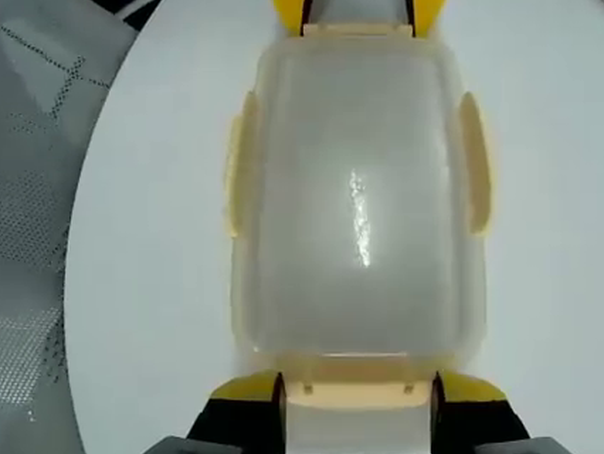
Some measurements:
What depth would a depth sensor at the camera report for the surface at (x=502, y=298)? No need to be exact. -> Approximately 4 in
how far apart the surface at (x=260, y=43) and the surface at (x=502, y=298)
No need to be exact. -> Approximately 8 in
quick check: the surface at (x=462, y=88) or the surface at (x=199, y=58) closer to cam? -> The surface at (x=462, y=88)
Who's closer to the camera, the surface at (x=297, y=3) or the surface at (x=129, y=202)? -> The surface at (x=297, y=3)
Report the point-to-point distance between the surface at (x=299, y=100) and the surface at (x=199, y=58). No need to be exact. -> Approximately 3 in
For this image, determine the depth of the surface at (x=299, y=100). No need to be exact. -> Approximately 6 in
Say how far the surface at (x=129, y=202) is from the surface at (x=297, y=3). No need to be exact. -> Approximately 6 in
